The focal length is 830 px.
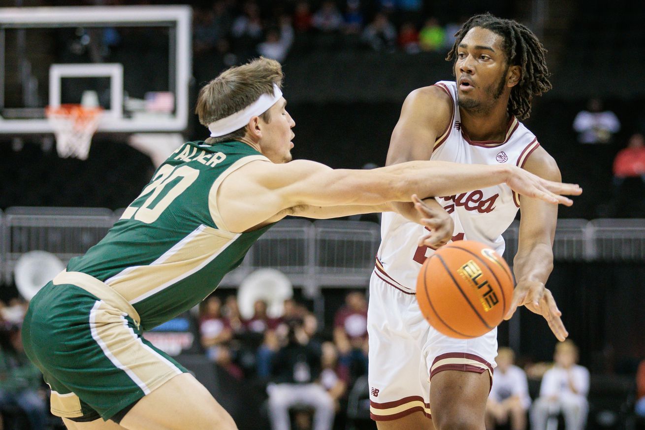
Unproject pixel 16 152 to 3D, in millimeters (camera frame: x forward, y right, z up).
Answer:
(17281, -6388, 1307)

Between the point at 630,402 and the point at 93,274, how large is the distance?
10.2m

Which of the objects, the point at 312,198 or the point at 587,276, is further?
the point at 587,276

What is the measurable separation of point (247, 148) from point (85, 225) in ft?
37.7

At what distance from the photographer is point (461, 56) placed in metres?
4.77

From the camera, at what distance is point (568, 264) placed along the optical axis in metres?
13.9

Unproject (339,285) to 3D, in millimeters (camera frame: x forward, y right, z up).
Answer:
(15102, 310, -1286)

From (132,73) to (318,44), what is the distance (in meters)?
6.14

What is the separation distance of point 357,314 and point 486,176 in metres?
9.69

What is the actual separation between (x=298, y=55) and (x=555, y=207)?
1266cm

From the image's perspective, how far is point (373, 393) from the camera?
199 inches

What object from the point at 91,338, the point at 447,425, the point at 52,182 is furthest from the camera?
the point at 52,182

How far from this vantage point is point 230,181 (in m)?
3.78

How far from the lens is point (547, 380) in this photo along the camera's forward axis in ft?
39.2

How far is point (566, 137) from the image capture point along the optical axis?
17.6m

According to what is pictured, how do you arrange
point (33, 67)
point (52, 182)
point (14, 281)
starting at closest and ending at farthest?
1. point (33, 67)
2. point (14, 281)
3. point (52, 182)

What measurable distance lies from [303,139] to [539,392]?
798 centimetres

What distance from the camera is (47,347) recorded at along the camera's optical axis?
369cm

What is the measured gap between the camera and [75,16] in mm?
11719

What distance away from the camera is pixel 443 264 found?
13.1ft

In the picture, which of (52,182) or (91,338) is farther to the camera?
(52,182)

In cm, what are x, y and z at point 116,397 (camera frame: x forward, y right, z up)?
(364, -91, -80)
